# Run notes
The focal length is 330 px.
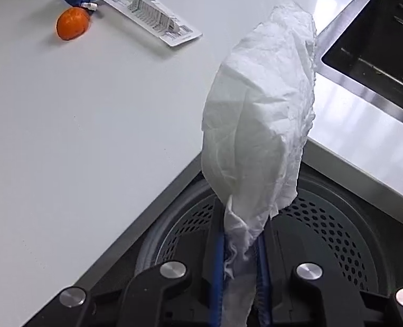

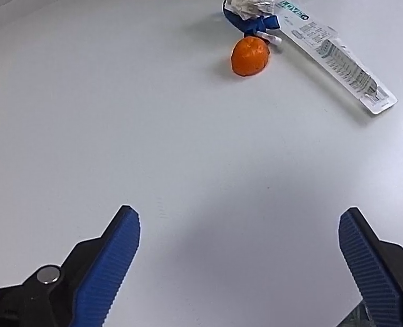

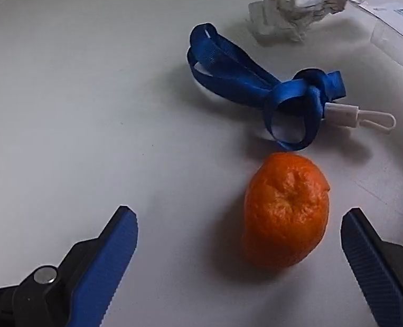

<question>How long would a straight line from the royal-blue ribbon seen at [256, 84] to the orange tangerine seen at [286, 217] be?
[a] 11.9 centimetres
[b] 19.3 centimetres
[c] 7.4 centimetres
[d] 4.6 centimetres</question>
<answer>[c] 7.4 centimetres</answer>
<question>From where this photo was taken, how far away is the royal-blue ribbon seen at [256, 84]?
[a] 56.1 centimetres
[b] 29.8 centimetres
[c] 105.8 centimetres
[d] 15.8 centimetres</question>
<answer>[d] 15.8 centimetres</answer>
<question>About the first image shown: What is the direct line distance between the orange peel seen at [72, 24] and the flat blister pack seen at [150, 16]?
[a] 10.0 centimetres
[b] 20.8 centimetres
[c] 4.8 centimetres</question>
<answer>[a] 10.0 centimetres</answer>
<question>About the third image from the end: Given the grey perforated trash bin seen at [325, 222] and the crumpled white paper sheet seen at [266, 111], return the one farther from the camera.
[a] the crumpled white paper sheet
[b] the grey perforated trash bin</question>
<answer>[b] the grey perforated trash bin</answer>
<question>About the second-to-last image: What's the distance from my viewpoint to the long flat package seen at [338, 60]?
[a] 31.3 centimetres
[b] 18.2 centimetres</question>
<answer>[a] 31.3 centimetres</answer>
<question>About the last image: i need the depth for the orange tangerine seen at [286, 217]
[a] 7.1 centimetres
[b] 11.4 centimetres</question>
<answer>[b] 11.4 centimetres</answer>
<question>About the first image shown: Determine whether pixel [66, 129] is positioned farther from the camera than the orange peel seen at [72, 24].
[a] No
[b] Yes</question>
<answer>[a] No</answer>
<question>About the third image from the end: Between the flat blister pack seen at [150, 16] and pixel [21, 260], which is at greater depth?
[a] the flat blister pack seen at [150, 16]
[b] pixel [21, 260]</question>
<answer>[a] the flat blister pack seen at [150, 16]</answer>
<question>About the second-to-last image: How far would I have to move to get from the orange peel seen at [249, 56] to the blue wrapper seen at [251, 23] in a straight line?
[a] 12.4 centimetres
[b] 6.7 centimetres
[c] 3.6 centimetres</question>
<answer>[b] 6.7 centimetres</answer>
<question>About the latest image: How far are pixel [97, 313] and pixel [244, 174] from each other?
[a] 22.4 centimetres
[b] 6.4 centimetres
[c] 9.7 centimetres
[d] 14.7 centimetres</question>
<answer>[c] 9.7 centimetres</answer>
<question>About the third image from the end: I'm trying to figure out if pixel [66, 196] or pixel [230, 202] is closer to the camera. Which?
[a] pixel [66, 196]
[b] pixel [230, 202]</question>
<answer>[b] pixel [230, 202]</answer>
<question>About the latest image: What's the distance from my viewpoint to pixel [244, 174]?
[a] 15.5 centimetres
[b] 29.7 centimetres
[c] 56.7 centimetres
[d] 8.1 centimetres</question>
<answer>[a] 15.5 centimetres</answer>
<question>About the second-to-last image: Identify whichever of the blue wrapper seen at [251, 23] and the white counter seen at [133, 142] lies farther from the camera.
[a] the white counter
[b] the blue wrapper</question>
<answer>[b] the blue wrapper</answer>
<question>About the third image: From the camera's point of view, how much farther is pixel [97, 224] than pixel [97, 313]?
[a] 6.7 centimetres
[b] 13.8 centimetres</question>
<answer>[a] 6.7 centimetres</answer>
